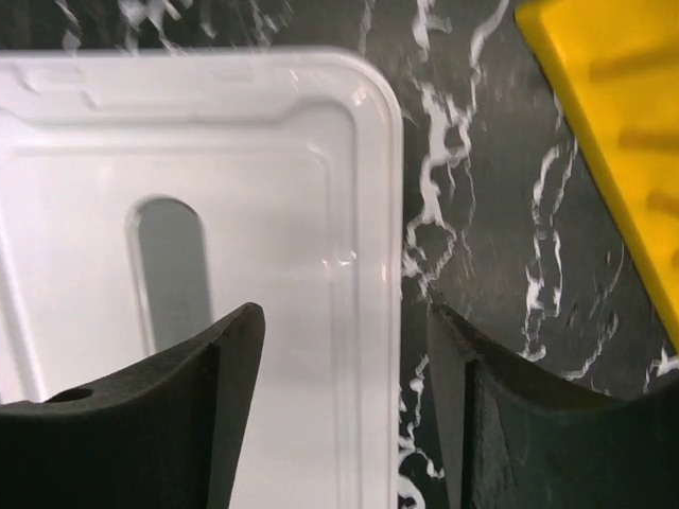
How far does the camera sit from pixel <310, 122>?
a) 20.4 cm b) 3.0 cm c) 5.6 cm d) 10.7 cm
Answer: a
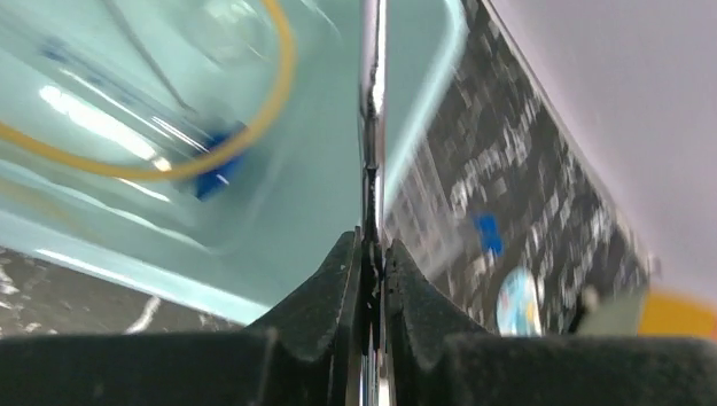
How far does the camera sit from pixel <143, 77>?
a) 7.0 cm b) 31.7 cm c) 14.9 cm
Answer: b
